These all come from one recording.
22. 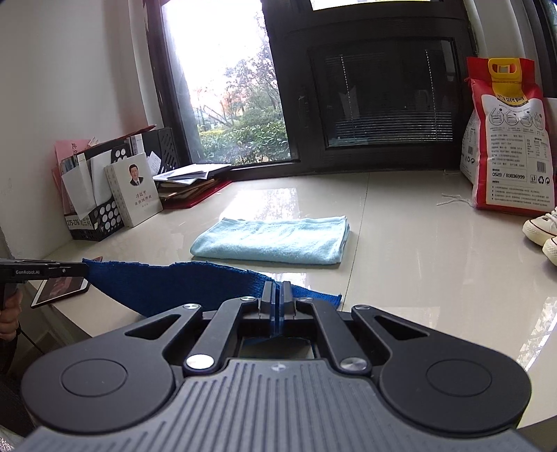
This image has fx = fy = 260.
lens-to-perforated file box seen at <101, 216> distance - 30.5 inches
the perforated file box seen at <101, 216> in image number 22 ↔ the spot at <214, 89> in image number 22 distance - 29.2 inches
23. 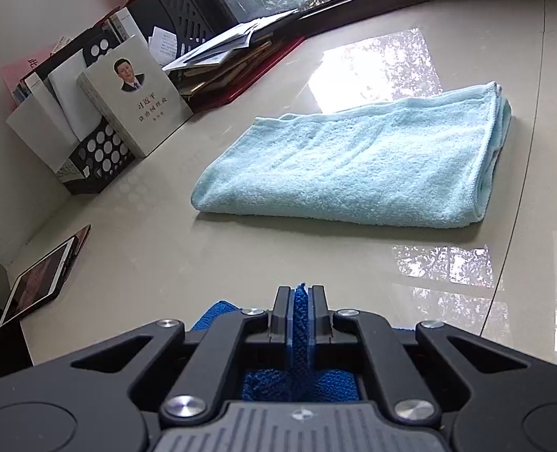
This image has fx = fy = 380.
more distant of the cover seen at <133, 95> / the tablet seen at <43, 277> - the cover
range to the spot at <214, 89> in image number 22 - 41.9 inches
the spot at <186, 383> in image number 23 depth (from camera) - 2.6 inches
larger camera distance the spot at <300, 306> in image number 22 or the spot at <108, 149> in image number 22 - the spot at <108, 149> in image number 22
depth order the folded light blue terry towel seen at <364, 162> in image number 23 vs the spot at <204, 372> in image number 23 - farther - the folded light blue terry towel seen at <364, 162> in image number 23
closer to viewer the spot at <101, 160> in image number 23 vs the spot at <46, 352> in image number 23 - the spot at <46, 352> in image number 23
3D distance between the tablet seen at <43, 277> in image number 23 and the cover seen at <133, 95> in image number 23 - 17.0 inches
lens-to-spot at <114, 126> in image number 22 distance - 39.7 inches
